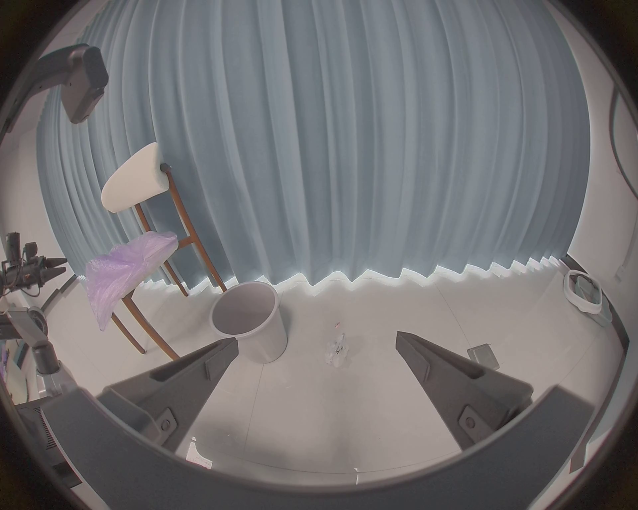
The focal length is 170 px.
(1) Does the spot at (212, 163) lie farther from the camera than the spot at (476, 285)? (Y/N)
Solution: N.
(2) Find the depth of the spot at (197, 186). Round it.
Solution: 67 centimetres.
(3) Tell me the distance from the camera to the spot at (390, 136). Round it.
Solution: 51 centimetres.
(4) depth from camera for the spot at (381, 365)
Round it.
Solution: 52 centimetres.
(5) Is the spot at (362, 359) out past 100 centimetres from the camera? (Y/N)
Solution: N.
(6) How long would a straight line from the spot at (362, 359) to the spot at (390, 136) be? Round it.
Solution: 80 centimetres.
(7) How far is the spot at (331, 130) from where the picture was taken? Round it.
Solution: 54 centimetres.
